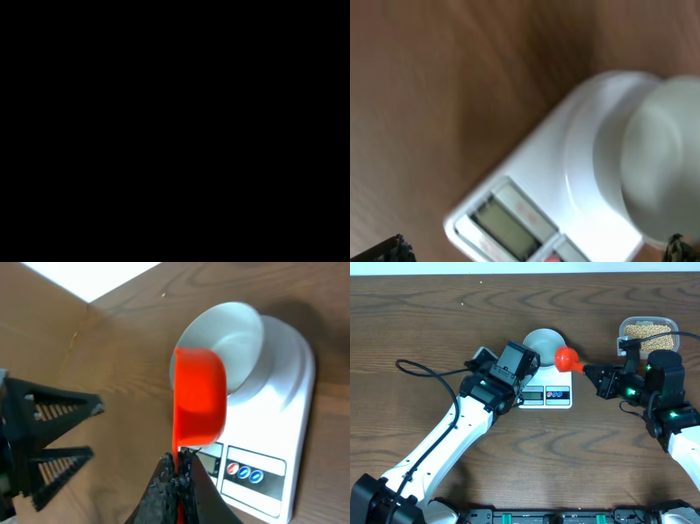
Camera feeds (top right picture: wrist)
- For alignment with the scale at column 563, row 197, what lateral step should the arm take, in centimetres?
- Right 2 cm
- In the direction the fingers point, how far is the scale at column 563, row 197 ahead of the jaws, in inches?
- 5 in
